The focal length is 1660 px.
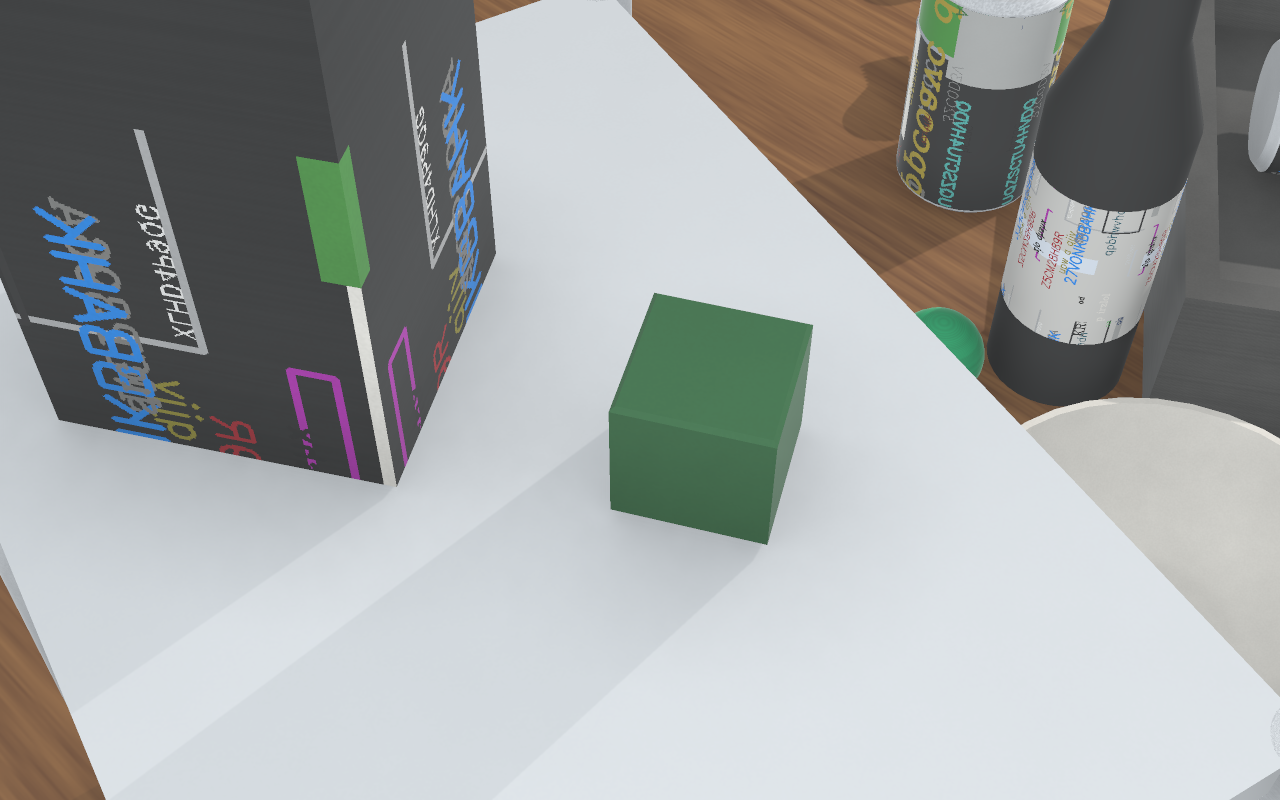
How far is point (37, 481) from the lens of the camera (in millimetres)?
344

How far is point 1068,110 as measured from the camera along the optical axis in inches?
24.49

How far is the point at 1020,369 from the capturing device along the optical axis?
716mm

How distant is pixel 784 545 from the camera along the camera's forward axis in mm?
333

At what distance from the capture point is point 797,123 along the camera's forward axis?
843mm

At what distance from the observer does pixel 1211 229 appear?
0.685 metres

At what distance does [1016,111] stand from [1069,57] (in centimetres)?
14.9

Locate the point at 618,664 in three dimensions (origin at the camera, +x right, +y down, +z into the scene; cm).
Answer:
(-0.4, 5.0, 31.5)

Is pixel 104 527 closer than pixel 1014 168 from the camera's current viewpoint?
Yes

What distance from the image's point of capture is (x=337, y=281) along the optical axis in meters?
0.297

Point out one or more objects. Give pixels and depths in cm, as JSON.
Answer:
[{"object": "block", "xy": [708, 417], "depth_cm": 31.2}]

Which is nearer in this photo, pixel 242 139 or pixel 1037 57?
pixel 242 139

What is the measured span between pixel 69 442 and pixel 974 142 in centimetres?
51.1

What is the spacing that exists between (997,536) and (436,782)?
0.122 metres

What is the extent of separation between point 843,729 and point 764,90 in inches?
23.50

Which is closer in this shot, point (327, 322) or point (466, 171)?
point (327, 322)

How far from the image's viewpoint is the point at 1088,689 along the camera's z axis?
0.312m

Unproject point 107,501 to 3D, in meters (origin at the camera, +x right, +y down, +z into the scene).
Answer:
(-0.109, 0.021, 0.340)
